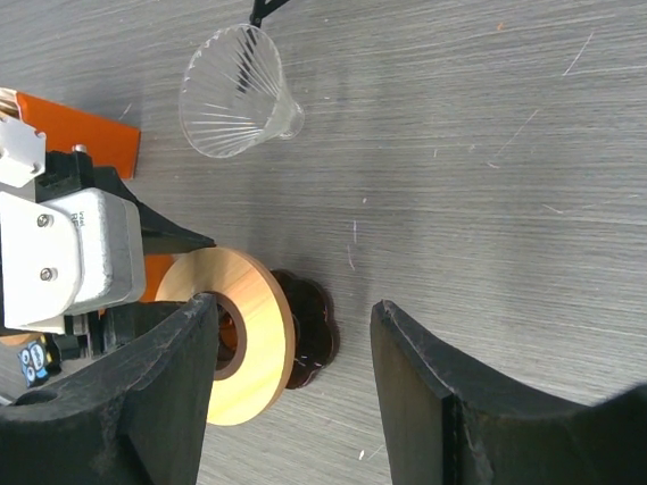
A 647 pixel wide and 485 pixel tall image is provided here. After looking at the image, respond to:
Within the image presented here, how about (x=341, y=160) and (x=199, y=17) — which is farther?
(x=199, y=17)

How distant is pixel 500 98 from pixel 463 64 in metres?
0.037

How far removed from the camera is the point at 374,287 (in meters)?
0.374

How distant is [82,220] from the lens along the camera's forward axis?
0.609 feet

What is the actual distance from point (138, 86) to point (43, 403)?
0.517 metres

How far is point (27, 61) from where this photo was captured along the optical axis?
25.13 inches

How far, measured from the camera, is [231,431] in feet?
1.449

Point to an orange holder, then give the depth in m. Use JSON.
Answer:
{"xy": [72, 134], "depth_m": 0.447}

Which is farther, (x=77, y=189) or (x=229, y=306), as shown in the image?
(x=229, y=306)

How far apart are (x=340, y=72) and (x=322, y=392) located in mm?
257

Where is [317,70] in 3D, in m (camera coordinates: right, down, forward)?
(-0.005, -0.141, 0.405)

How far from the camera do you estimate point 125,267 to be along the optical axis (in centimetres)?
20.5

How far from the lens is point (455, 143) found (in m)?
0.346

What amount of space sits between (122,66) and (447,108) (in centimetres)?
37.5

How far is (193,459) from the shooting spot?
11.4cm

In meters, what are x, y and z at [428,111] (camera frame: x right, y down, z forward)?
(0.074, -0.094, 0.356)

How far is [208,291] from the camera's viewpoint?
330mm

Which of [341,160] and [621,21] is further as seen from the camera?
[341,160]
